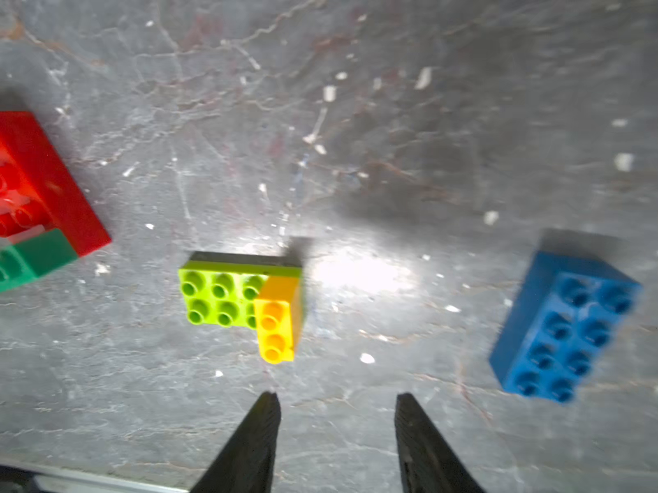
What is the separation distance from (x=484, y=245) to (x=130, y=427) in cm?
28.0

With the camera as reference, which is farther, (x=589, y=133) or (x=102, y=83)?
(x=102, y=83)

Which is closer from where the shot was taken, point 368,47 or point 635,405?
point 368,47

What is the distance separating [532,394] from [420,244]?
0.085 metres

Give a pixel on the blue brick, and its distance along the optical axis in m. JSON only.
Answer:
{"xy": [566, 329], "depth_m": 0.113}

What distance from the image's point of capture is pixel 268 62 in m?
0.111

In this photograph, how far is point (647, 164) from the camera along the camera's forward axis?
4.08 inches

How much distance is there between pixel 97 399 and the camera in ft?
0.702

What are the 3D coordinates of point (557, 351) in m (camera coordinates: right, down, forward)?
(0.103, 0.044, 0.120)

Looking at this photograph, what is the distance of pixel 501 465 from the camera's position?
18.1 cm

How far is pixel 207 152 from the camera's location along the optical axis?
5.06 inches

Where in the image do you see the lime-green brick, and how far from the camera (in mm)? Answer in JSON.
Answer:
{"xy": [217, 289], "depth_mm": 146}

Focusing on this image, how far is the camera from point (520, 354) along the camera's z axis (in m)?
0.124

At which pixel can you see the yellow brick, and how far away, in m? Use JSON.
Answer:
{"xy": [277, 323], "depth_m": 0.124}

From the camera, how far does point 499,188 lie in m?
0.115

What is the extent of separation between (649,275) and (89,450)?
1.317ft

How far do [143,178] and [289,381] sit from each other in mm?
134

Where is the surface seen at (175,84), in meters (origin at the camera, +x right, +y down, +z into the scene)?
(-0.064, -0.063, 0.119)

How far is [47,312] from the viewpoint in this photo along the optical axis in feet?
0.607

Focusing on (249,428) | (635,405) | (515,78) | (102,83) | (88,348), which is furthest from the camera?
(88,348)
